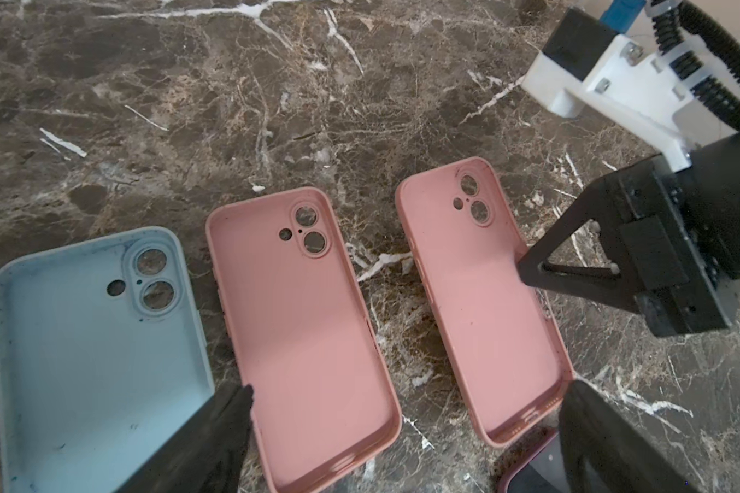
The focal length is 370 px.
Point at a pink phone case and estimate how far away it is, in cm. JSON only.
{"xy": [328, 416], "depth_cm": 20.0}
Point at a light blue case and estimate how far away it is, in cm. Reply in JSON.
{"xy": [102, 365], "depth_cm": 17.1}
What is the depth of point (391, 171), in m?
0.287
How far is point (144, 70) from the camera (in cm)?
24.2
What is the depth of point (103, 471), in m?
0.157
